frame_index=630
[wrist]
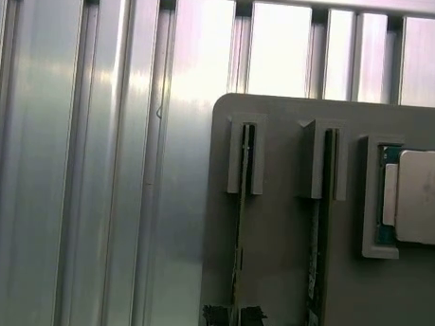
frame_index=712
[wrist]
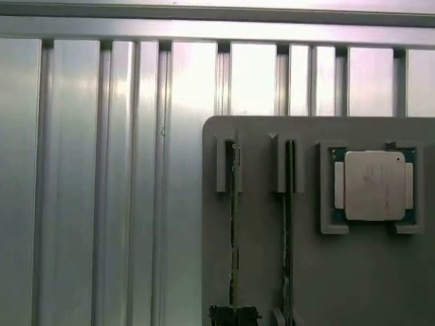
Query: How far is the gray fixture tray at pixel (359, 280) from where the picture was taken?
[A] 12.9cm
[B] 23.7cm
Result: [B]
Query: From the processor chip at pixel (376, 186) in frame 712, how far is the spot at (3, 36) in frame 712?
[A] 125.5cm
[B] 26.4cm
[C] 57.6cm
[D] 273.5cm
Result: [B]
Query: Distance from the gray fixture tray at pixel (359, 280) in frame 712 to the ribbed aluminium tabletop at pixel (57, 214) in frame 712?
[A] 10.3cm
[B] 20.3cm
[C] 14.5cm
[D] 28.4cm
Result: [B]
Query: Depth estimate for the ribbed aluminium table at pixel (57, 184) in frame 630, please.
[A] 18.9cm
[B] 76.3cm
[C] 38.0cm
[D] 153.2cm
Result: [A]
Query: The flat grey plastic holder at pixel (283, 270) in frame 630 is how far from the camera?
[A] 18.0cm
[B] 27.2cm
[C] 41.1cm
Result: [A]
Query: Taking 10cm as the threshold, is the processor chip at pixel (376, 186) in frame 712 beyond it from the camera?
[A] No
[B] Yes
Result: [B]
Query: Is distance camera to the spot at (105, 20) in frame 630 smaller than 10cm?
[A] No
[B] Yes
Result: [A]
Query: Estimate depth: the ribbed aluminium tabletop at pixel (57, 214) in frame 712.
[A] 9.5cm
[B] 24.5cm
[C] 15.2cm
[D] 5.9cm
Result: [B]
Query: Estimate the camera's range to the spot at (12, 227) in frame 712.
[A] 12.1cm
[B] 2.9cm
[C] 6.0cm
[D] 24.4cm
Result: [D]
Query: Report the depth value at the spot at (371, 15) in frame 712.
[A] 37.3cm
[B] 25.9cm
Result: [B]
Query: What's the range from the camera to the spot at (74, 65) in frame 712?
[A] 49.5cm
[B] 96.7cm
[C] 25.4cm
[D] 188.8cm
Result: [C]
